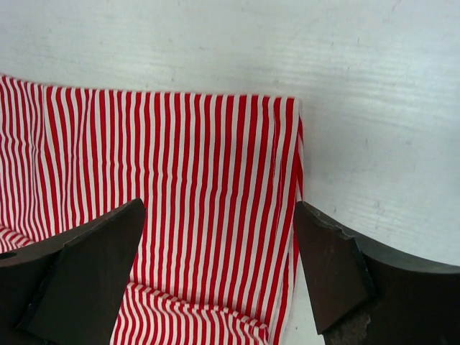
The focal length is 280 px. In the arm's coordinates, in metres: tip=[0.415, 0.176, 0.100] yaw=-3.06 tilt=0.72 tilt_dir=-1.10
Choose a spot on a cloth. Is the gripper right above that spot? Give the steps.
Cloth: pixel (180, 159)
Spot straight below the gripper: (255, 175)
Gap right in the image ≈ -0.066 m
Gap up in the image ≈ 0.009 m
Image right, in the arm's axes = (cos(yaw), sin(yaw)) = (cos(-3.06), sin(-3.06)) = (-0.997, -0.082)
Image up, in the arm's axes = (-sin(yaw), cos(yaw)) = (0.082, -0.997)
Move = gap right × image right + gap up × image up = -0.066 × (-0.997, -0.082) + 0.009 × (0.082, -0.997) = (0.067, -0.004) m
Goal = tip + move = (0.415, 0.176) + (0.067, -0.004) = (0.482, 0.172) m
Length of the move = √(0.067² + (-0.004)²) = 0.067 m
Lined up (within 0.02 m)? 0.067 ≥ 0.02, so no
